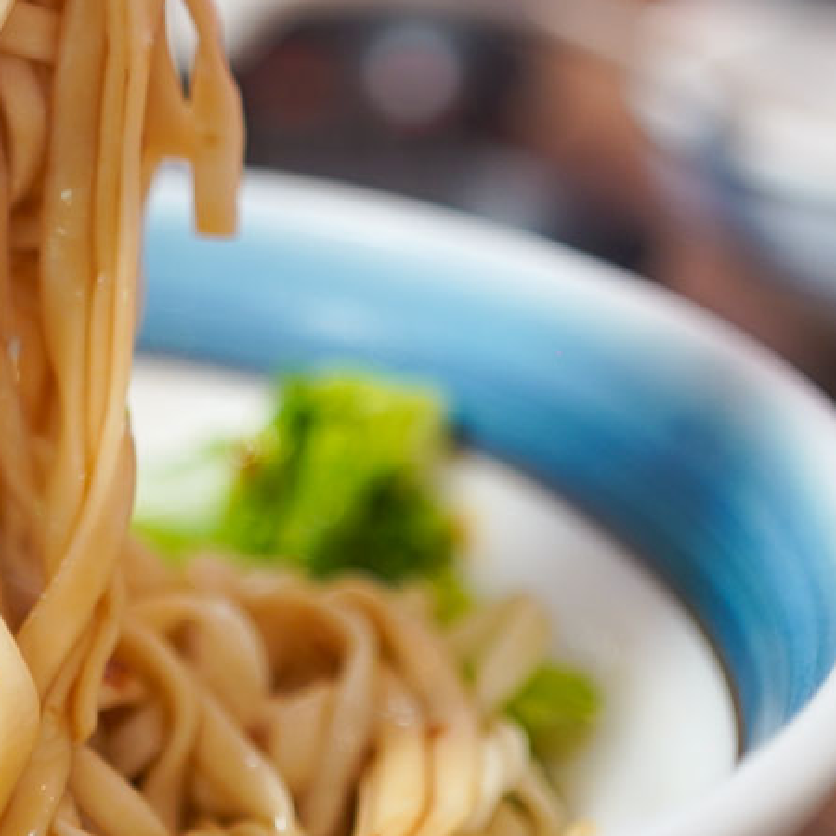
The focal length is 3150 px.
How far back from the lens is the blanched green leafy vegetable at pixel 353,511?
32.3 cm

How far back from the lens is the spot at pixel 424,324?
33.2 cm

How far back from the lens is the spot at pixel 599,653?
30.3 cm

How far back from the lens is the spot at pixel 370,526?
32.6 cm

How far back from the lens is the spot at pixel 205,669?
30.0 cm

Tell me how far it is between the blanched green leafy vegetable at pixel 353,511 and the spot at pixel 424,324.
2.2 cm

